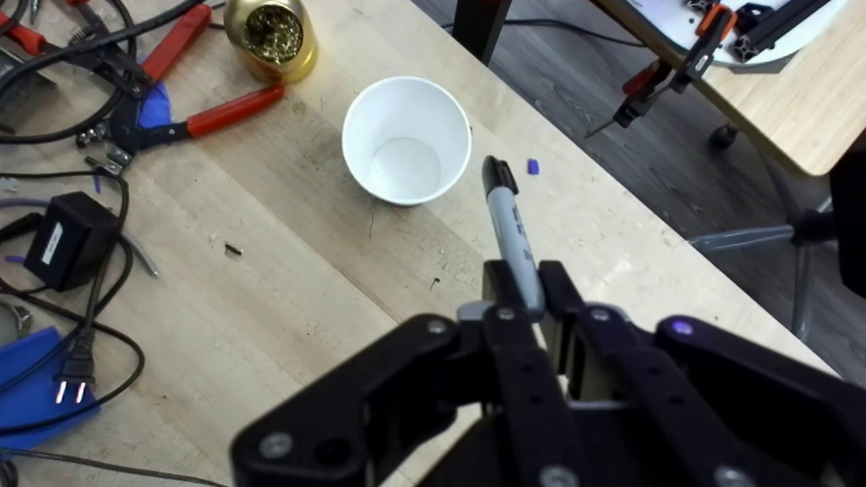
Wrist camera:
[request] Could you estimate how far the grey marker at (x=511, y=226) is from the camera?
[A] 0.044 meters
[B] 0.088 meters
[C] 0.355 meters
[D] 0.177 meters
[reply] D
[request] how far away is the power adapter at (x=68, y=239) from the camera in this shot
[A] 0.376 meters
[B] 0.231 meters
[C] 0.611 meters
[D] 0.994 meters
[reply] A
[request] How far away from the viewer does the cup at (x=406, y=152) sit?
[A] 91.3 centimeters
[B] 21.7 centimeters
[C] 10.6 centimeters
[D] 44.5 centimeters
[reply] D
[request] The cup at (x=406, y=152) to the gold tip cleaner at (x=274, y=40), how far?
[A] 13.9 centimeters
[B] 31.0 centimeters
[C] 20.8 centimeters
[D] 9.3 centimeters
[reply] A
